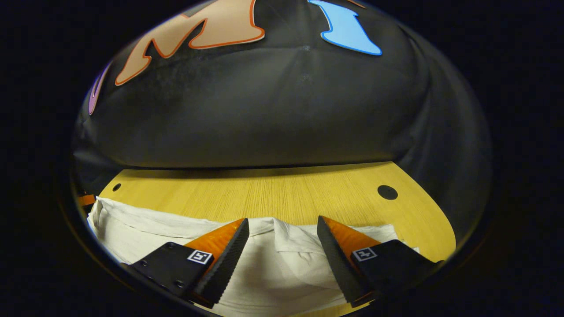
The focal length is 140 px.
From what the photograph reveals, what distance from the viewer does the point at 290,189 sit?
11.04 inches

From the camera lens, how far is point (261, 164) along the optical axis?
0.952 ft

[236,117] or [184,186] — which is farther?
[184,186]

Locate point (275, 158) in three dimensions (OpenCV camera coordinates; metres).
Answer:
(-0.015, -0.009, 0.285)

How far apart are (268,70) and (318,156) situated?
0.710 feet

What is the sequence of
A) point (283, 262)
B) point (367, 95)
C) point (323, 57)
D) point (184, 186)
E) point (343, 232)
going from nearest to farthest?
point (343, 232) < point (283, 262) < point (323, 57) < point (367, 95) < point (184, 186)

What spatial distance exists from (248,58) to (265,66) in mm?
33

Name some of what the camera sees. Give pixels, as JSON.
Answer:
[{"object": "trousers", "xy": [146, 226]}]

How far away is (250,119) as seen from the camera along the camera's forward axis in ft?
0.721

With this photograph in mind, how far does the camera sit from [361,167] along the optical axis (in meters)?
0.349

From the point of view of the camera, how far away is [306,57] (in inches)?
6.46

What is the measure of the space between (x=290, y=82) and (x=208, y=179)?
28.6 centimetres

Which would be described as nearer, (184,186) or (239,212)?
(239,212)

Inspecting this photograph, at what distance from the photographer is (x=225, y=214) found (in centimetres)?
21.0

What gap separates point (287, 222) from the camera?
20.6 centimetres

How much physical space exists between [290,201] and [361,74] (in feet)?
1.024

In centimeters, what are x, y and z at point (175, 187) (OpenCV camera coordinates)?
(-25.5, 6.9, 25.8)

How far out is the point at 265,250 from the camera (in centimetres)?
14.9
